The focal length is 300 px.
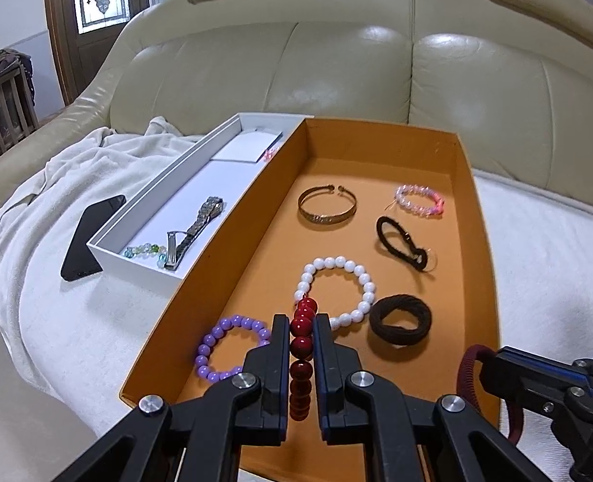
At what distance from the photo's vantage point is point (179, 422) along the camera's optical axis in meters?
0.065

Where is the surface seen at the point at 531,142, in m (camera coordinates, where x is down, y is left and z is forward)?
(-0.155, -0.365, 0.334)

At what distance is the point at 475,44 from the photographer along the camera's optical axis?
0.370 m

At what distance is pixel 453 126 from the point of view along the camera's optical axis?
39.5 cm

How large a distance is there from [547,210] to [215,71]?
623 millimetres

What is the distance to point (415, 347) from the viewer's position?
0.627 feet

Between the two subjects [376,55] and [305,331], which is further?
[376,55]

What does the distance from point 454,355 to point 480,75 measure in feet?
1.452

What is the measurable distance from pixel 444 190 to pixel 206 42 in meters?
0.576

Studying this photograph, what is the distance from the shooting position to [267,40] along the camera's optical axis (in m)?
0.486

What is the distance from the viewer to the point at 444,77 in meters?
0.395

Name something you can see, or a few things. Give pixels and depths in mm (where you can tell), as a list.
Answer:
- black cord bracelet (403, 244)
- red bead bracelet (303, 350)
- black phone (81, 250): 284 mm
- orange box (477, 225): 207 mm
- brown coiled band (401, 318)
- white blanket (55, 302): 248 mm

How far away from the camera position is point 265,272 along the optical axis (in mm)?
255

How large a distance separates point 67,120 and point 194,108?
41.6 centimetres

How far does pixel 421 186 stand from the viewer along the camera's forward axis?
32.6 cm

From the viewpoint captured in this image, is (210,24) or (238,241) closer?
(238,241)

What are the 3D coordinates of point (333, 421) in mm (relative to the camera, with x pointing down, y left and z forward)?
(47, -10, 66)

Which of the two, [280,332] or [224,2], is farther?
[224,2]
